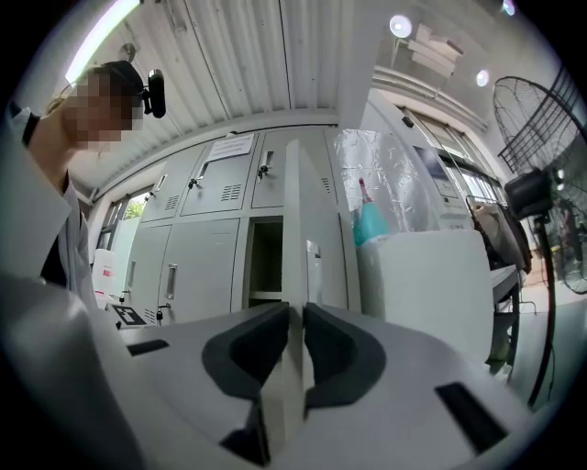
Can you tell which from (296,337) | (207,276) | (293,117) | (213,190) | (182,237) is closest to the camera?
(296,337)

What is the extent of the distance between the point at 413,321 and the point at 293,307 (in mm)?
317

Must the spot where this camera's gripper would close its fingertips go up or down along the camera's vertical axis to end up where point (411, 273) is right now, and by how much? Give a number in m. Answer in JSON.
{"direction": "down", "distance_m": 0.033}

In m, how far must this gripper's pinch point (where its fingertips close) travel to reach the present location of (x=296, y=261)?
0.035

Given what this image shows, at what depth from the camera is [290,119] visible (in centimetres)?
119.8

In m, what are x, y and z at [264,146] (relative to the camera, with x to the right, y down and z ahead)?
(-0.132, -0.369, 0.506)

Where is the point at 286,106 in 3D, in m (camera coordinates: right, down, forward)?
(-0.109, -1.415, 1.193)

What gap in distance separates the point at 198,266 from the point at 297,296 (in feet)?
1.228

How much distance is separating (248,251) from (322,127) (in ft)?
2.050

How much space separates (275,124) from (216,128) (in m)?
0.702

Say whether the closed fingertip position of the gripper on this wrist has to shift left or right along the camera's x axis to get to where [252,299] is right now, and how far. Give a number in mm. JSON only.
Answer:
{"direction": "left", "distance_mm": 115}

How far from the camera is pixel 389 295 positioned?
0.835ft

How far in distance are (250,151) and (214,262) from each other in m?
0.445

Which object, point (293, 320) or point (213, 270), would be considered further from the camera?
point (213, 270)

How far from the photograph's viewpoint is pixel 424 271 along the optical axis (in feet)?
0.854

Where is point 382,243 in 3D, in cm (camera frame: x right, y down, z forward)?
(20.3, 1.8, 29.6)

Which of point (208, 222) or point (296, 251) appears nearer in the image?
point (296, 251)

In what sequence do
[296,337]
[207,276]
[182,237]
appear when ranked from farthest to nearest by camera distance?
[182,237]
[207,276]
[296,337]

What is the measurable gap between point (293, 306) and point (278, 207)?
1.062 feet

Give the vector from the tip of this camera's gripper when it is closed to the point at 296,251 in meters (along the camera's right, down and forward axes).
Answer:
(0.007, -0.039, 0.017)

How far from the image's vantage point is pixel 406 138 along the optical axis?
3.821 feet

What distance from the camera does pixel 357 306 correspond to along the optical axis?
0.290m

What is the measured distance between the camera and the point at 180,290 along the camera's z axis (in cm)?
32.9

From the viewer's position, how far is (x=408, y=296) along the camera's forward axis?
24.5cm

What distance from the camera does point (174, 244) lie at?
38.2cm

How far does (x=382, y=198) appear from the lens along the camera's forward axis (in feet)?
1.519

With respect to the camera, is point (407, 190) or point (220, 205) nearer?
point (220, 205)
